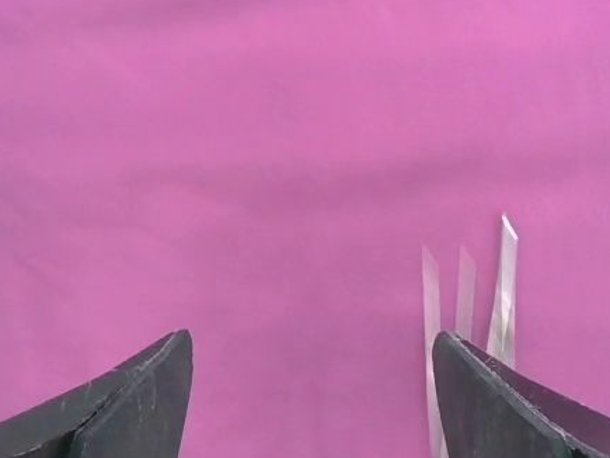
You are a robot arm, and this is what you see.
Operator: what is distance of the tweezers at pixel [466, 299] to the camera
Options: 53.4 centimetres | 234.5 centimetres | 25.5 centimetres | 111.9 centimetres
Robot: 25.5 centimetres
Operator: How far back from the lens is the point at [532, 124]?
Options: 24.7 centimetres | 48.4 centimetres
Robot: 24.7 centimetres
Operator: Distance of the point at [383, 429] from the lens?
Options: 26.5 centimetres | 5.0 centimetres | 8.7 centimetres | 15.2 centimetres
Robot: 26.5 centimetres
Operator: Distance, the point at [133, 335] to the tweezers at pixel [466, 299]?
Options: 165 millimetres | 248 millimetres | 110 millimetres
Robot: 165 millimetres
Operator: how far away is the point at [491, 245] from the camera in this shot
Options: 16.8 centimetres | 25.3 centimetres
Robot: 25.3 centimetres
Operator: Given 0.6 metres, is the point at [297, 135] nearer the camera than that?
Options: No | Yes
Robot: Yes
